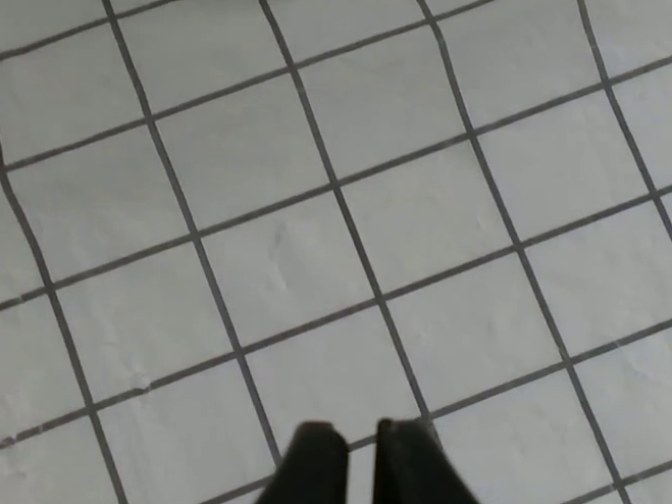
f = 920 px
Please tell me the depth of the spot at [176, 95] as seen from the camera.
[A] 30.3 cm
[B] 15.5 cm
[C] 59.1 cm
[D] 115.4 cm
[A] 30.3 cm
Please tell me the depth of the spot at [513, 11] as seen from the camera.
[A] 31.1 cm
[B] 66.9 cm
[A] 31.1 cm
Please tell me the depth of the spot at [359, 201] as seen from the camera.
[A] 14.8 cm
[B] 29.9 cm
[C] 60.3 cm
[B] 29.9 cm
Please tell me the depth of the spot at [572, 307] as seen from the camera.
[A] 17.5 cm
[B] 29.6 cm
[B] 29.6 cm
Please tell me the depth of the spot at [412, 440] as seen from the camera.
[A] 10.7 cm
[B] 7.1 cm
[A] 10.7 cm
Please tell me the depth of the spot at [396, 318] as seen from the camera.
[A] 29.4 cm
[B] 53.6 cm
[A] 29.4 cm
